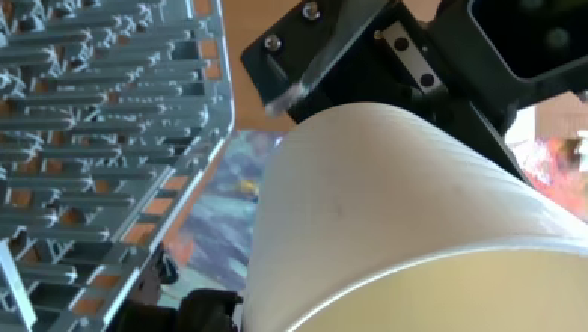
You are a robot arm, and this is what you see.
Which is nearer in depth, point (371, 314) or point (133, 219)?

point (371, 314)

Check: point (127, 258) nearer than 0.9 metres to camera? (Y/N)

Y

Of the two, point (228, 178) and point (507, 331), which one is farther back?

point (228, 178)

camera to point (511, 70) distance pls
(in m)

0.205

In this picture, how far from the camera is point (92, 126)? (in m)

0.481

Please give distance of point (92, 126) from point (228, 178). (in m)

0.687

